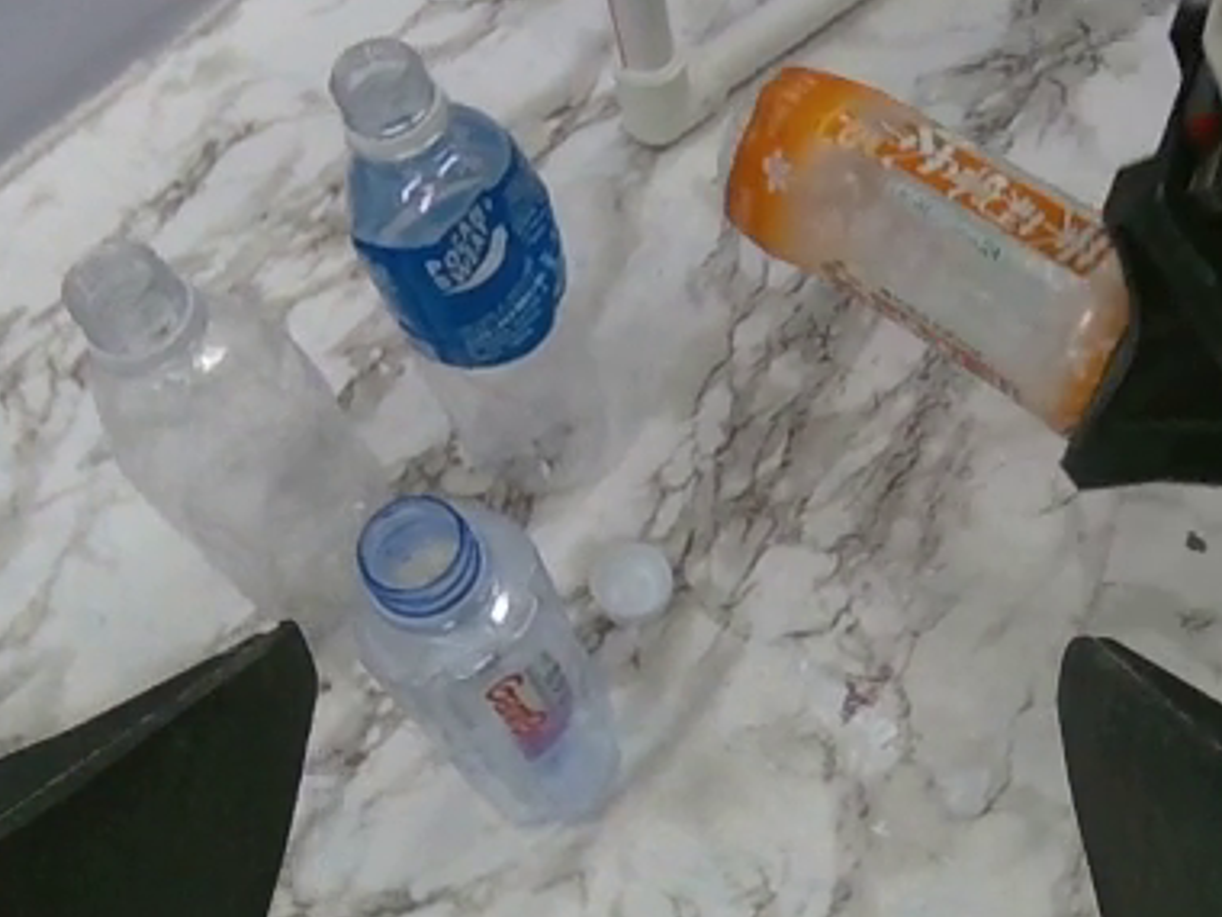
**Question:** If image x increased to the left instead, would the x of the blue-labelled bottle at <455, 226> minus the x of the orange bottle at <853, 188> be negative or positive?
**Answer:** positive

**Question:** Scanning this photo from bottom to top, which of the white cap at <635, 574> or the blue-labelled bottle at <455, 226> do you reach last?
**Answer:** the blue-labelled bottle

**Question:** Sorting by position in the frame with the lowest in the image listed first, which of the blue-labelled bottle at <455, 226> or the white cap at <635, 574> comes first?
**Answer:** the white cap

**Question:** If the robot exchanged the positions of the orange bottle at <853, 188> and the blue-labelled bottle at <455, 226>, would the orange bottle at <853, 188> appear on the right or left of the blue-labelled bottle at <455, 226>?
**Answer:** left

